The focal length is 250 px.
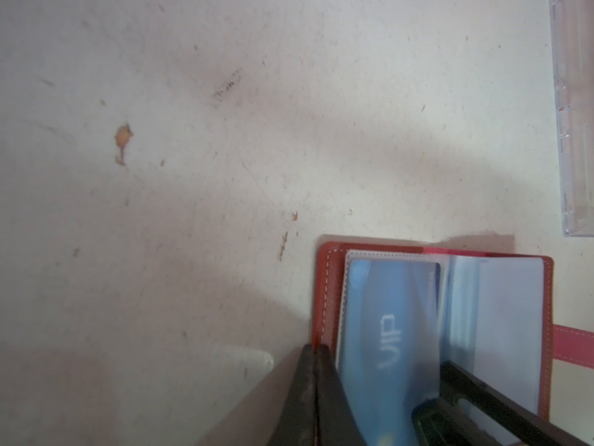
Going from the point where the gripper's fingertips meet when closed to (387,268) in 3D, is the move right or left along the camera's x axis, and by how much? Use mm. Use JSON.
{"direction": "right", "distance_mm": 33}

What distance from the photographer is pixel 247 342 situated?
9.0cm

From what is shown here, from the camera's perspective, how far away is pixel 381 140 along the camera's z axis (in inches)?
4.31

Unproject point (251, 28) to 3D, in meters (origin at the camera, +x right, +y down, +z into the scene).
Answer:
(-0.015, -0.063, 0.087)

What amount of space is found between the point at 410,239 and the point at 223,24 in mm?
111

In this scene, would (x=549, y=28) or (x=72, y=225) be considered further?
(x=549, y=28)

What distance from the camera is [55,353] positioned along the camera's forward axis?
0.230ft

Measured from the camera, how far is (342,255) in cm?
10.0

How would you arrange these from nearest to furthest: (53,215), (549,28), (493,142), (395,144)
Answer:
(53,215), (395,144), (493,142), (549,28)

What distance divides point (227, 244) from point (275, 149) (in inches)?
1.40

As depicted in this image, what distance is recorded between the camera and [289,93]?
0.303 ft

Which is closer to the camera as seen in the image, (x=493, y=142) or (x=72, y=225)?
(x=72, y=225)

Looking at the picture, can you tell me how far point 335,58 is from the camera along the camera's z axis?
99mm

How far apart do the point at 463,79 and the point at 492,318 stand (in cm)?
12.3

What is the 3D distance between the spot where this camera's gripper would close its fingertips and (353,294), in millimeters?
29

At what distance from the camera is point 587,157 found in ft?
0.59

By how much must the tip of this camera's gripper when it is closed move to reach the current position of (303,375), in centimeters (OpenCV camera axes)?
(-0.4, -0.6, -1.7)

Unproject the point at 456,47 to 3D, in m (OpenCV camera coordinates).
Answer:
(0.088, -0.091, 0.130)

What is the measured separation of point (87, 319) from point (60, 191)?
3.2 centimetres

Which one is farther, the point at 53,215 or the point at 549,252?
the point at 549,252

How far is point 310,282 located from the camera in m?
0.10

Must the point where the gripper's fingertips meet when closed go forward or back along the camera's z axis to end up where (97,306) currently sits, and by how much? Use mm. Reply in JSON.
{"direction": "back", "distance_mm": 22}

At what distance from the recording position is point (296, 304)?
0.10 m

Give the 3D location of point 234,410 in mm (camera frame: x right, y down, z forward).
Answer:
(-21, 60, 89)

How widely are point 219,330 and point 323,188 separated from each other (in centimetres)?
6.0

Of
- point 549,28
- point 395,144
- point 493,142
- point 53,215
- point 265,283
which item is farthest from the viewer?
point 549,28

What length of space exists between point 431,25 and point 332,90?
0.245 ft
